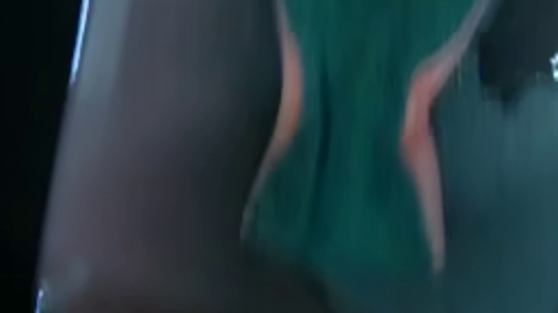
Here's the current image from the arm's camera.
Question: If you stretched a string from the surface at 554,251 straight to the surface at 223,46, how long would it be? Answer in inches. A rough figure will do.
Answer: 4 in

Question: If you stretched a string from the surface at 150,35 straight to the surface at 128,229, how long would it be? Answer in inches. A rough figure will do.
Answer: 2 in

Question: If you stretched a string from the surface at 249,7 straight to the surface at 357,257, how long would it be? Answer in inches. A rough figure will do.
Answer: 3 in

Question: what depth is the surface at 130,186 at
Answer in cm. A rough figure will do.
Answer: 22 cm

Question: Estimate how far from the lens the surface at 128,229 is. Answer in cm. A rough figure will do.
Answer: 22 cm

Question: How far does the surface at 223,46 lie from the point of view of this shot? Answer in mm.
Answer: 208 mm

